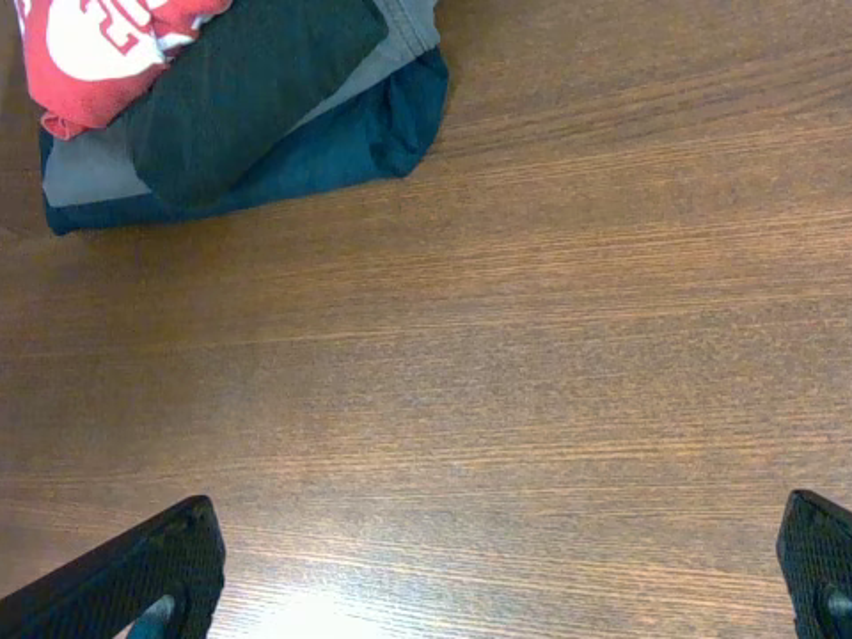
claw tip to the cloth at (364, 142) distance (metres): 0.288
the garment at (277, 54) forward offset from the gripper tips along the gripper's axis (metres): 0.238
the garment at (277, 54) lateral offset from jaws (metres): left: 0.112
